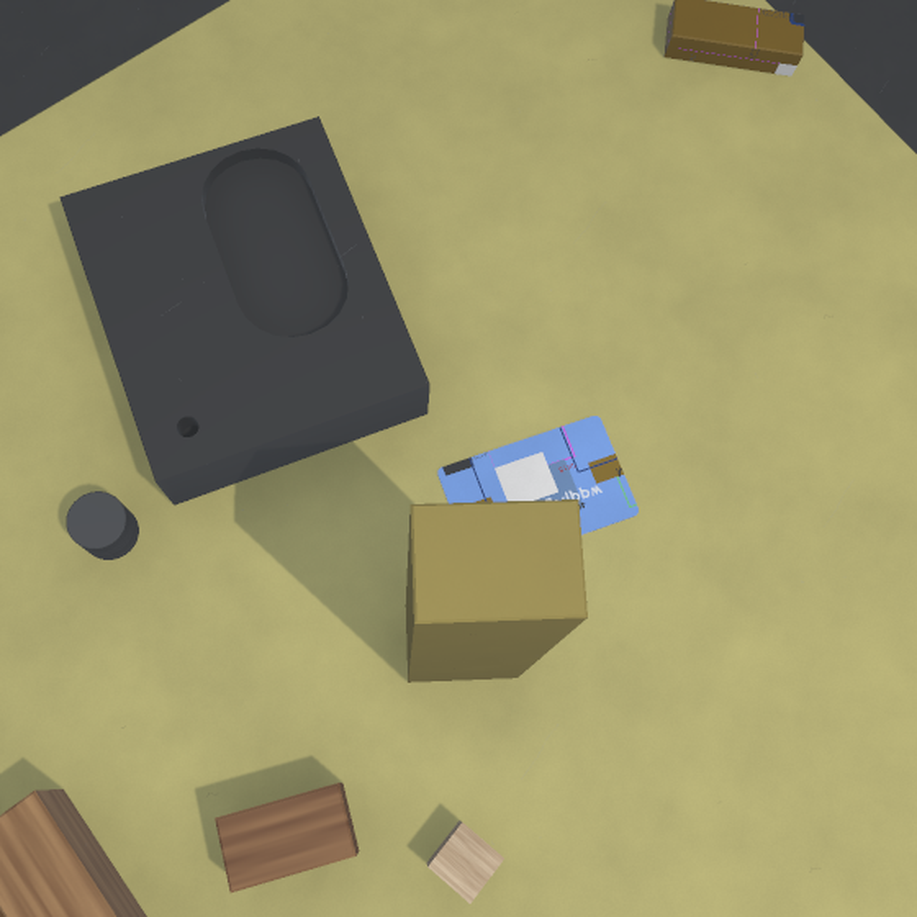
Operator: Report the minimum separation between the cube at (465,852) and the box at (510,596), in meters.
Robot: about 0.061m
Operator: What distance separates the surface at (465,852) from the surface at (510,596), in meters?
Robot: about 0.191m
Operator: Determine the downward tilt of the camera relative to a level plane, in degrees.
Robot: about 73 deg
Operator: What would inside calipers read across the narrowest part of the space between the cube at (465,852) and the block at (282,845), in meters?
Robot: about 0.030m
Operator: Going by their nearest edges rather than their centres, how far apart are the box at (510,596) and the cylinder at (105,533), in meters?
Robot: about 0.130m
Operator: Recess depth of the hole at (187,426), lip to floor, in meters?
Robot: about 0.013m
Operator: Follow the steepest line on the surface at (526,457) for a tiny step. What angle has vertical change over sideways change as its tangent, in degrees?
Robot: about 0 deg
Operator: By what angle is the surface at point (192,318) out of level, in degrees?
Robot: about 0 deg
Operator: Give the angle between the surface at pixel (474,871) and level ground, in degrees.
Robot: about 0 deg
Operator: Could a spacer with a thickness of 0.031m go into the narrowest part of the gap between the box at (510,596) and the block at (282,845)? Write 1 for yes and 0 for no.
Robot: 1
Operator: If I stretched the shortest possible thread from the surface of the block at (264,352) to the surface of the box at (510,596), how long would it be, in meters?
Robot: about 0.084m
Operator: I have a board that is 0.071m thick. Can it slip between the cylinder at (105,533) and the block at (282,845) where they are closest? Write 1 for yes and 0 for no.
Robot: 1
